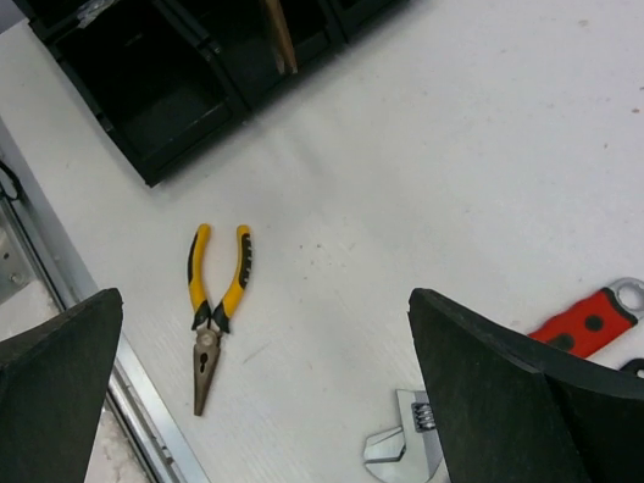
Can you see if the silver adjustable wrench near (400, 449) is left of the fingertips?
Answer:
no
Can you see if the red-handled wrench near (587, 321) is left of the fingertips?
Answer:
no
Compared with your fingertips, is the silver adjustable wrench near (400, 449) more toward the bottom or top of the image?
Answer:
bottom
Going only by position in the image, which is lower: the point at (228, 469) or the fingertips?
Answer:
the point at (228, 469)
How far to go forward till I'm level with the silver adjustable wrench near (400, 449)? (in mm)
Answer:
28
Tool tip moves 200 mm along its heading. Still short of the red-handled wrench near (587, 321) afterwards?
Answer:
no
